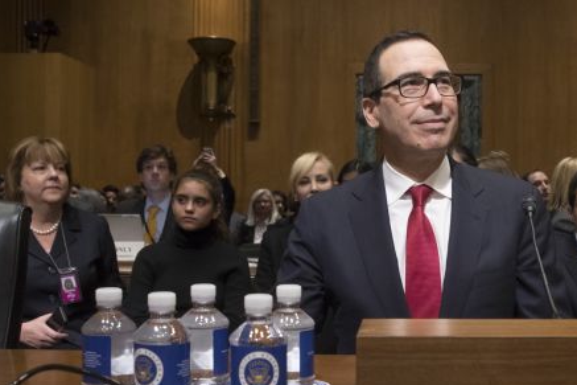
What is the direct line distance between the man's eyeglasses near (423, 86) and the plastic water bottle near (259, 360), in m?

About 0.73 m.

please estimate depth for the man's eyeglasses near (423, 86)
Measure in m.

About 2.14 m.

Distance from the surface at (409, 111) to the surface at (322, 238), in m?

About 0.22 m.

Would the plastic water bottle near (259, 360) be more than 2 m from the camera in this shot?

No.

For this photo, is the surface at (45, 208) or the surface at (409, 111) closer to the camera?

The surface at (409, 111).

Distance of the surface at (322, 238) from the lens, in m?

About 2.10 m.

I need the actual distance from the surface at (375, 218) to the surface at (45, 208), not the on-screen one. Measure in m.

About 1.08 m.

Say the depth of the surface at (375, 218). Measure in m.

About 2.12 m.

